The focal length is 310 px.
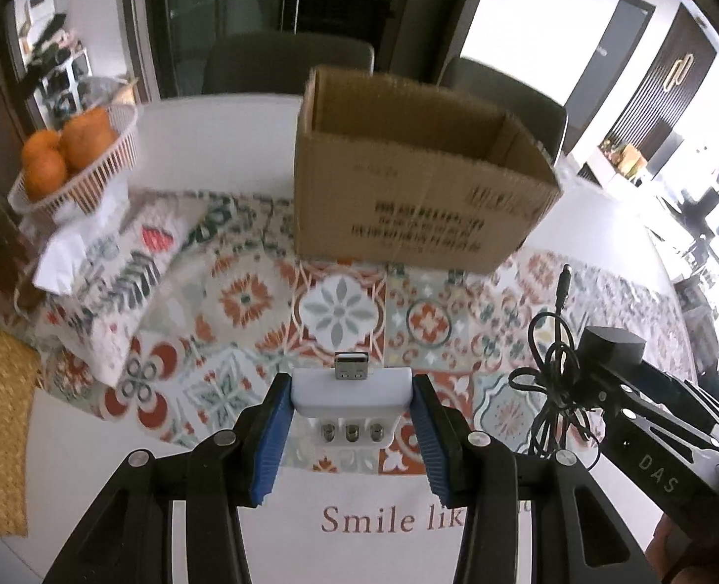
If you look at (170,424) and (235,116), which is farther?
(235,116)

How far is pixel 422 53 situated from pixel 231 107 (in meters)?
1.229

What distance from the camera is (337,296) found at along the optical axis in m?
0.304

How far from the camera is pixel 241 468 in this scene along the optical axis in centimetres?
6.5

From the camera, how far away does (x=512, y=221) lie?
0.255 m

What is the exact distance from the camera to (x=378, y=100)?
289 mm

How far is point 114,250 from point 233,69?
51.7 centimetres

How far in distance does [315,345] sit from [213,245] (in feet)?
0.533

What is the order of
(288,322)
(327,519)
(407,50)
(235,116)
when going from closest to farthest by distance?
(327,519)
(288,322)
(235,116)
(407,50)

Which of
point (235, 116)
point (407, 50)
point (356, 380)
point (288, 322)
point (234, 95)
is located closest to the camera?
point (356, 380)

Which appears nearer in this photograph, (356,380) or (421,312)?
(356,380)

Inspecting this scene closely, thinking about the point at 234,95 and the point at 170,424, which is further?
the point at 234,95

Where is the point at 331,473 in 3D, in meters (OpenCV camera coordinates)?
(-0.023, 0.153, 0.223)

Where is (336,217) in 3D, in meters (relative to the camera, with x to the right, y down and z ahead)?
(-0.020, -0.066, 0.263)

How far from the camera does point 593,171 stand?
1.934 metres

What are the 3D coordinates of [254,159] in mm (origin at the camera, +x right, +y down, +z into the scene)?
(-147, -190, 387)

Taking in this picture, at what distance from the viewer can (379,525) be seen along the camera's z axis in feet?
0.675

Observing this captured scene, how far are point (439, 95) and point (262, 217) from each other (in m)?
0.249

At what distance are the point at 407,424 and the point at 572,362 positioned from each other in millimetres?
164

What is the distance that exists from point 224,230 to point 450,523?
39.0 centimetres

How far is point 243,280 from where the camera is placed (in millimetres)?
296

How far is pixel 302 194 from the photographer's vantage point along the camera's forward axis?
0.237 m

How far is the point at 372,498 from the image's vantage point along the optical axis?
0.713 ft
